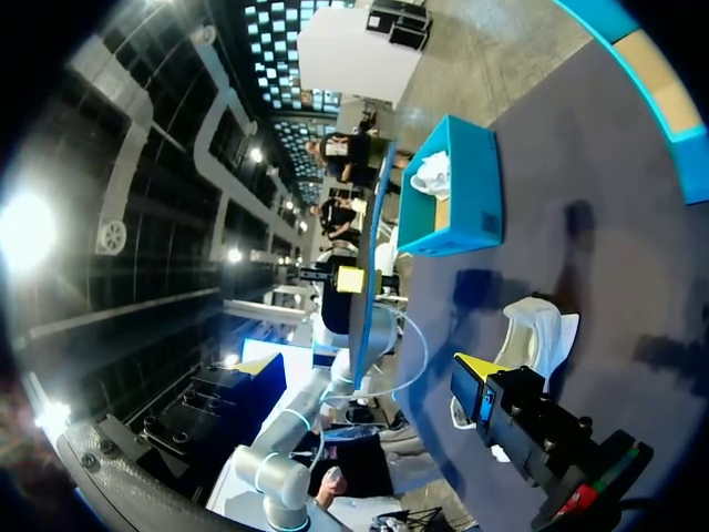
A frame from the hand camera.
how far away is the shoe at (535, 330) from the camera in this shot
0.24 meters
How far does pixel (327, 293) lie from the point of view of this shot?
0.32 meters
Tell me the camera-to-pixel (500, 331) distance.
0.42 meters
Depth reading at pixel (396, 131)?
5.01 meters
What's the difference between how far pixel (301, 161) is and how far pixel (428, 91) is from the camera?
3.96 meters
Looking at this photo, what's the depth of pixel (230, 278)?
5.80 meters
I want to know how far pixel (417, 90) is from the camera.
3.56 meters
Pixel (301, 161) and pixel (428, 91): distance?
5.16 meters
